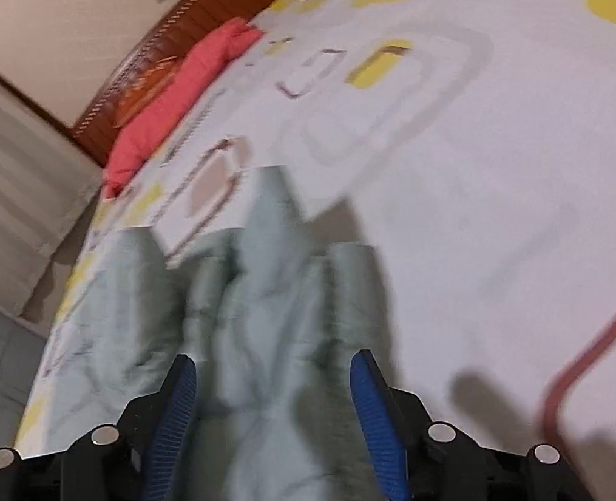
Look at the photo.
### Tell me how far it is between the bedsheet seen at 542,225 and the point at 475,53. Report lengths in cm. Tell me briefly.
Close to 19.3 centimetres.

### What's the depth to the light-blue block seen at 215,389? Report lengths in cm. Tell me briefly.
I can't spot any light-blue block.

